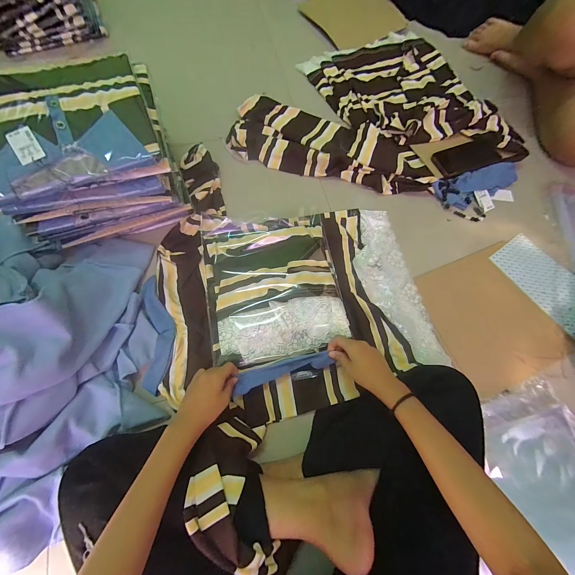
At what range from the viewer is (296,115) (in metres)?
0.679

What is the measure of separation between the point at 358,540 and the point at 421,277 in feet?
1.695

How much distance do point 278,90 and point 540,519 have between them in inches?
42.49

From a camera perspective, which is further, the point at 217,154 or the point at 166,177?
the point at 217,154

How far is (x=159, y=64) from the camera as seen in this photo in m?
0.727

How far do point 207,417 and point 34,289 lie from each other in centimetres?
35.4

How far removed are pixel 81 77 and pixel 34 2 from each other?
0.518 metres

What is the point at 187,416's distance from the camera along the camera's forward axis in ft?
1.160

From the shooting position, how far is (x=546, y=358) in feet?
1.668

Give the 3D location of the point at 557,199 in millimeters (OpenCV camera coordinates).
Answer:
(652, -212, 620)

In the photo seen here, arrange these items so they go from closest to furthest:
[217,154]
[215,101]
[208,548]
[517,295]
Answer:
[208,548], [517,295], [217,154], [215,101]

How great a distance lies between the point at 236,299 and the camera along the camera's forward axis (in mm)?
497

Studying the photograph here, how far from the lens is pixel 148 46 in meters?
0.747

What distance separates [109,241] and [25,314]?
0.783 ft

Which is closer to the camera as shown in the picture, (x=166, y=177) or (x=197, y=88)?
(x=166, y=177)

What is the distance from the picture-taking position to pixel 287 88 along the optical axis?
723mm

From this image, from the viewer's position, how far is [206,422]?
0.361m

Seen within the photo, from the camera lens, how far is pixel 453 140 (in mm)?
642

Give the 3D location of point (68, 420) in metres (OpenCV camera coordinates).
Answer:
(-0.338, 0.206, 0.397)

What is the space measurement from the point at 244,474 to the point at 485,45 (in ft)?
4.206

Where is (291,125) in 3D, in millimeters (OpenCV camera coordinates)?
(10, -427, 674)

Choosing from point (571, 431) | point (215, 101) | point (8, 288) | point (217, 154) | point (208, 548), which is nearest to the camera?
point (208, 548)

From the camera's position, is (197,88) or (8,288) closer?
(8,288)
